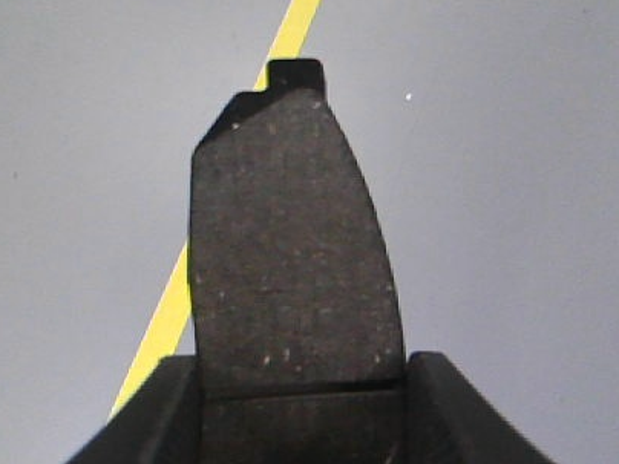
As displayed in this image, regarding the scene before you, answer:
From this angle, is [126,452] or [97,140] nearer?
[126,452]

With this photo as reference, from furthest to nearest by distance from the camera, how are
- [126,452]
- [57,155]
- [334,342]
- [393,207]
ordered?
[57,155]
[393,207]
[334,342]
[126,452]

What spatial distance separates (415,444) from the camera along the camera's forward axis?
89mm

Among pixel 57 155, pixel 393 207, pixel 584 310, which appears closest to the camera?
pixel 584 310

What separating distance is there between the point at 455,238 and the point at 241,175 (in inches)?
43.32

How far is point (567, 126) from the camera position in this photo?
127.5cm

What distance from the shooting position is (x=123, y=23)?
1524 mm

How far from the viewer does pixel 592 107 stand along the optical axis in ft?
4.225

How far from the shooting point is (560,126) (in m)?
1.277

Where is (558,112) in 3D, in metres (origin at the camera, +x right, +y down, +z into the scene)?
(0.422, -0.203, 1.292)

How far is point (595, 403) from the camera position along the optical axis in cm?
105.7

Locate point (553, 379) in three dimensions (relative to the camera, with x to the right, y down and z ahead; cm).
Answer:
(34.3, 20.7, 107.8)

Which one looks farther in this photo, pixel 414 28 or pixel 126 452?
pixel 414 28

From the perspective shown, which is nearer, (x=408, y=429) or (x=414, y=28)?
(x=408, y=429)

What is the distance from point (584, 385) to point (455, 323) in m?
0.193

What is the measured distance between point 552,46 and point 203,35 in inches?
25.80

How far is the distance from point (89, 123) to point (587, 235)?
35.12 inches

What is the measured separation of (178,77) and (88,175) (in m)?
0.257

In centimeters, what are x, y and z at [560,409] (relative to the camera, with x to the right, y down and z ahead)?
(34.5, 24.5, 105.8)

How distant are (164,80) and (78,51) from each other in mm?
207

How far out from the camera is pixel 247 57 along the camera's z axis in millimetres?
1438

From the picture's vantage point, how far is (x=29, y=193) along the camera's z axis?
1344 millimetres

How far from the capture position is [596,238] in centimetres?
117.2
